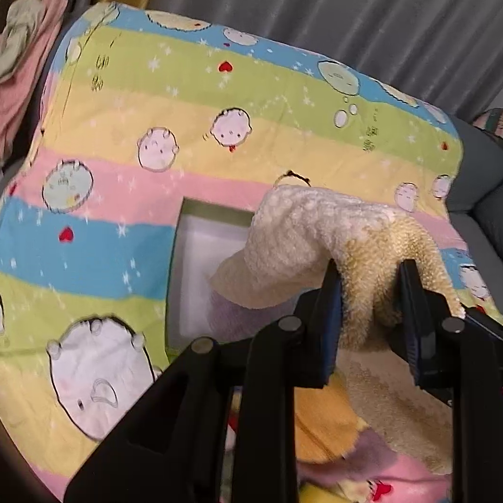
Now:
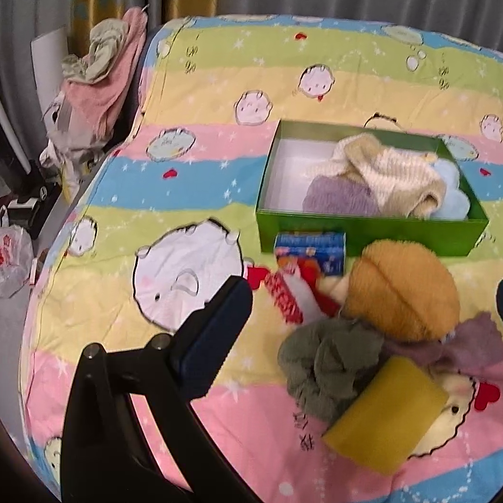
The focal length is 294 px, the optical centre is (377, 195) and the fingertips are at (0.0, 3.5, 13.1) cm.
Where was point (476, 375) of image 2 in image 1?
[373, 478]
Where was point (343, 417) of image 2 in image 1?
out of view
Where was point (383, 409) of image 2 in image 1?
out of view
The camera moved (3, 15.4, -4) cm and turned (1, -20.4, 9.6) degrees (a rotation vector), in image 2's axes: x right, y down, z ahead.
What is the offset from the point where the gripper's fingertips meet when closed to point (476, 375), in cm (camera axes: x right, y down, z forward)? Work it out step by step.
Match in image 1: (373, 478)
Lens distortion: too large to triangulate
Depth by eye ≈ 24.7 cm
Right of the camera ≈ 10.1 cm
Down from the camera ≈ 18.4 cm
From the fingertips = (right, down, depth) − fingertips = (10.1, 18.4, 24.7) − (0.0, 3.5, 13.1) = (10.1, 14.9, 11.6) cm
Would the fingertips close on that exact spot? no
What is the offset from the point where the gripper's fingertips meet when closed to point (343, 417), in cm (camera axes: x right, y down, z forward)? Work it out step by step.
Match in image 1: out of view, so can't triangulate
Depth by eye ≈ 16.4 cm
Right of the camera ≈ -2.4 cm
Down from the camera ≈ 15.8 cm
From the fingertips = (right, down, depth) − fingertips = (-2.4, 15.8, 16.4) − (0.0, 3.5, 13.1) = (-2.4, 12.3, 3.3) cm
Would the fingertips close on that exact spot? no
